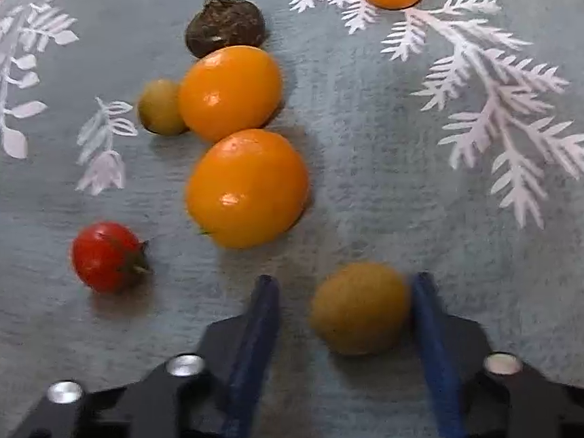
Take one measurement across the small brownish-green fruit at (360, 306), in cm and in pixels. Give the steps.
True size ≈ 2.7 cm
Edge pixels: (360, 261), (360, 356)
Size in pixels = 356 - 261 = 95 px
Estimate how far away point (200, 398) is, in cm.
7.0
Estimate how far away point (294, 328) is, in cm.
12.2
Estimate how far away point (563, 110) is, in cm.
16.1
